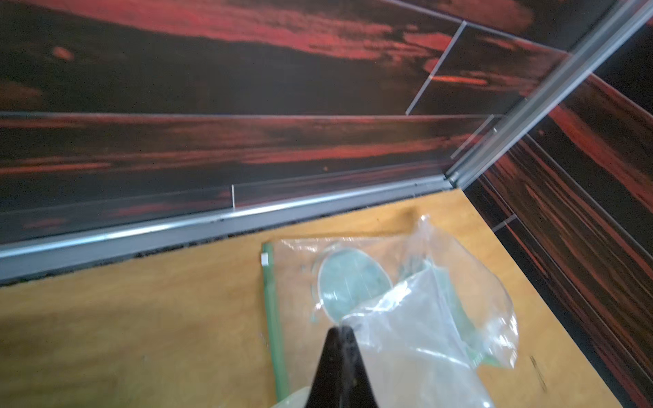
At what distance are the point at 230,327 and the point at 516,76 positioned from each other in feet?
1.620

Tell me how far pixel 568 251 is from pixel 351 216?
0.401 metres

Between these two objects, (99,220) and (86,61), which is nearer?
(86,61)

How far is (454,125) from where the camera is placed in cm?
37.6

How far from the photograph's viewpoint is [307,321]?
0.275m

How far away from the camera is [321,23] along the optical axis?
0.172 metres

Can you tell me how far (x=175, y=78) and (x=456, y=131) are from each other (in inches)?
16.05

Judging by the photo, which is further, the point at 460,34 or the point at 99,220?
the point at 99,220

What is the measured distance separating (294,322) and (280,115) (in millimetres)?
216

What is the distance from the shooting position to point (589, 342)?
391 millimetres

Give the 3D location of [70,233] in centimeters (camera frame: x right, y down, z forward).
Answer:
(-27.1, 2.9, 25.4)

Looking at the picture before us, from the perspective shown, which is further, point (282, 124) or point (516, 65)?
point (516, 65)

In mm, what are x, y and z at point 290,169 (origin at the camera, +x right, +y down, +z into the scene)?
(-47, -42, 308)

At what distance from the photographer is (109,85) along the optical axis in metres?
0.157

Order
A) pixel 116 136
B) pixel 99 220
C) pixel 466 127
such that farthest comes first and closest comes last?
pixel 466 127, pixel 99 220, pixel 116 136

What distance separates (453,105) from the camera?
0.326 meters

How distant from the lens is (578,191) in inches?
14.92

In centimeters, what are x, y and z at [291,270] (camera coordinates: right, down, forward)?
(-4.5, 8.2, 30.4)

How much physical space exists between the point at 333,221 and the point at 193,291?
0.668 feet

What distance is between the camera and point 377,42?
0.200m

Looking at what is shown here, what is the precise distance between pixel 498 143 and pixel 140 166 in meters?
0.580

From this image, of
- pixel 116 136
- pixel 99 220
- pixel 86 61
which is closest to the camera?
pixel 86 61

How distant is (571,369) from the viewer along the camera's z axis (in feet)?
1.139
